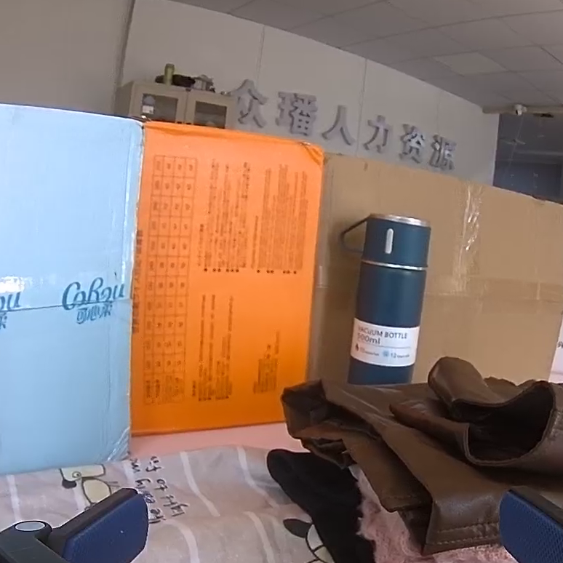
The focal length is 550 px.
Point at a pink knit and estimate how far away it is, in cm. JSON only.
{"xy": [404, 544], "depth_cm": 26.8}
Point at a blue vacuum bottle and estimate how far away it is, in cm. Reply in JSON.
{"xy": [385, 297], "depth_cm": 51.8}
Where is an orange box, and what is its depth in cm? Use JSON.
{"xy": [215, 289], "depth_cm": 49.7}
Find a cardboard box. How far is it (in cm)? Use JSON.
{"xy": [477, 275], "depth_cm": 65.7}
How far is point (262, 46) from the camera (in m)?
4.013
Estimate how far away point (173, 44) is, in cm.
357.6
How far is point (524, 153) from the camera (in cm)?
614.4
